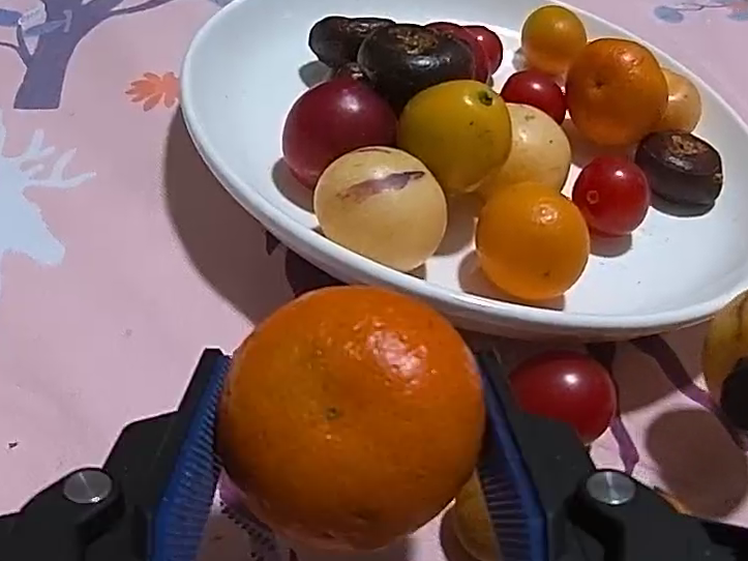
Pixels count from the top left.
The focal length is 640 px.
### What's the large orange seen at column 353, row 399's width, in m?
My estimate is 0.04 meters.

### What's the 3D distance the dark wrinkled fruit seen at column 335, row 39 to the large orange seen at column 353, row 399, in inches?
Just about 8 inches.

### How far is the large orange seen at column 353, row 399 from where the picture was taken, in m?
About 0.09 meters from the camera.

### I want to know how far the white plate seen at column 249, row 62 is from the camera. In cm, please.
Depth: 27 centimeters.

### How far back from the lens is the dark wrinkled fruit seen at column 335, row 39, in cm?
Close to 27 centimeters.

